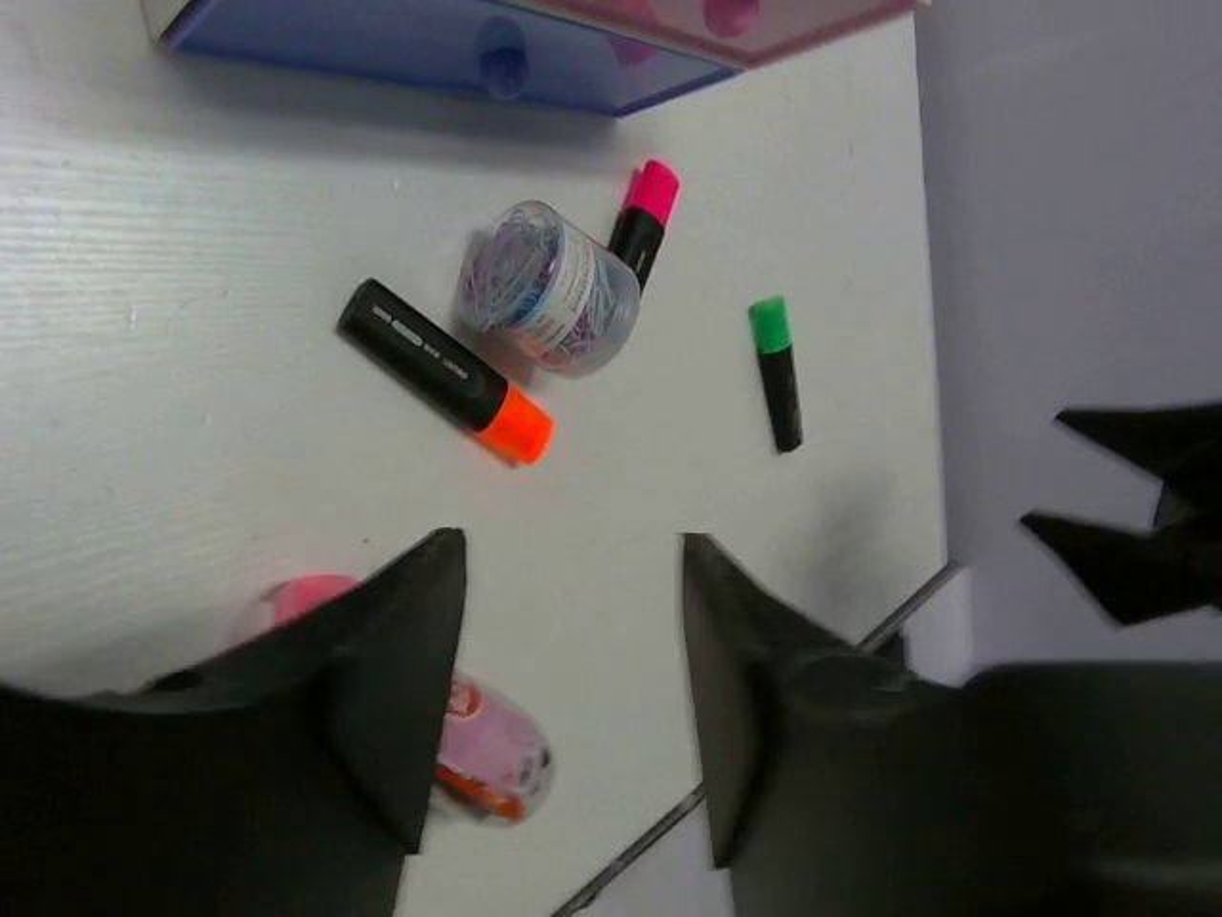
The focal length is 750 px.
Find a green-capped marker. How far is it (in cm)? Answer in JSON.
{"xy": [770, 323], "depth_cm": 49.3}
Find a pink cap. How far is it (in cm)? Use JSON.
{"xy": [655, 182], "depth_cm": 39.9}
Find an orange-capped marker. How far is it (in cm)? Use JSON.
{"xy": [379, 323], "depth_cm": 28.5}
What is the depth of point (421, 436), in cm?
31.2
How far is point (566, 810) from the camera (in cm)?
37.9
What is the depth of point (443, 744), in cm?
27.4
